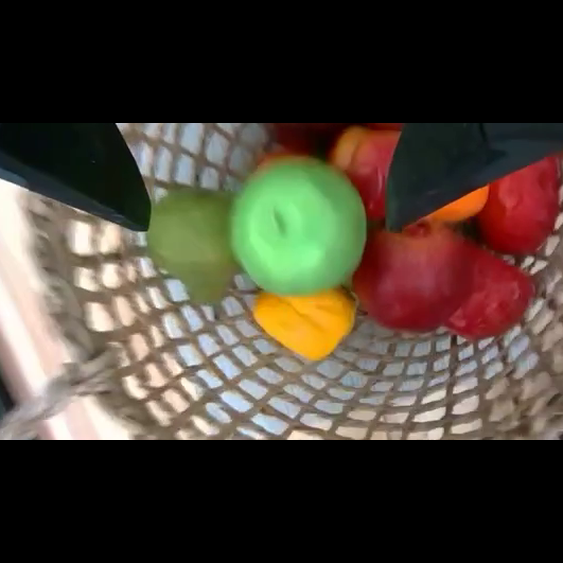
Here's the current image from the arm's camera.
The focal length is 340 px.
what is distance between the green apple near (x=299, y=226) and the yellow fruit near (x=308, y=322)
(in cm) about 8.7 centimetres
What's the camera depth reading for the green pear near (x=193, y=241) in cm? about 20.8 centimetres
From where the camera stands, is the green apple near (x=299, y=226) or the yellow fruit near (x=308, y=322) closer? the green apple
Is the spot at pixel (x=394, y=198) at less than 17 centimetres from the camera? yes
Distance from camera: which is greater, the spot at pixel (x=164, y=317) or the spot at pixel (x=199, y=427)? the spot at pixel (x=164, y=317)
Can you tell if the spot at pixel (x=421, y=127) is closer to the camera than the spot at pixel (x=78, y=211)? yes
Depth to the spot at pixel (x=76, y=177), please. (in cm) about 7.7 centimetres
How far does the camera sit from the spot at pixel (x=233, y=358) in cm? about 27.5 centimetres
